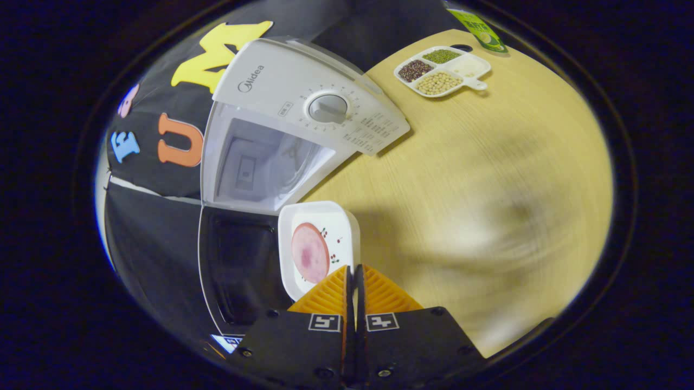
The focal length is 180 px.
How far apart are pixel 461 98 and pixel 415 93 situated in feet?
0.283

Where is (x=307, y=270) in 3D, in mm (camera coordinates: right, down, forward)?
(-55, 110, 212)

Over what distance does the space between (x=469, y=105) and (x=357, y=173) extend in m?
0.226

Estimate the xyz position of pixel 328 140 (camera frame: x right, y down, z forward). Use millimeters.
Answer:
(-29, -97, 238)

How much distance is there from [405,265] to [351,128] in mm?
207

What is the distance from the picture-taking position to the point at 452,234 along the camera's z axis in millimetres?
168

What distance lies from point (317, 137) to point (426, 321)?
25.1cm

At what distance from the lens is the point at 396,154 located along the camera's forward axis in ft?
0.806

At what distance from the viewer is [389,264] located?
224mm

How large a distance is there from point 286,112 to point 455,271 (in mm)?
267

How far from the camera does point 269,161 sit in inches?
20.26

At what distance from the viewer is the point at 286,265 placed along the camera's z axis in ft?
0.778

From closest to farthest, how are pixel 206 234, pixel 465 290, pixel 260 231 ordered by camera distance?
pixel 465 290 → pixel 206 234 → pixel 260 231

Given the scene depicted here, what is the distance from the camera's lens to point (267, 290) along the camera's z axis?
1.166ft

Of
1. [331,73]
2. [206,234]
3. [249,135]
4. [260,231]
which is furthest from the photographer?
[249,135]

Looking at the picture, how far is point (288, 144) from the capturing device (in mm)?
454

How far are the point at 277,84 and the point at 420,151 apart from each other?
0.196 m

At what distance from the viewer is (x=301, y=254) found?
0.738 feet

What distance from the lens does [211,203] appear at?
315 millimetres

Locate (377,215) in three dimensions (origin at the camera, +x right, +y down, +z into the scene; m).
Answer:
(0.043, 0.028, 0.256)

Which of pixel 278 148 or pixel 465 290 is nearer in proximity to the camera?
pixel 465 290

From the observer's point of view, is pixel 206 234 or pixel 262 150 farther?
pixel 262 150

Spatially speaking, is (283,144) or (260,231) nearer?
(260,231)
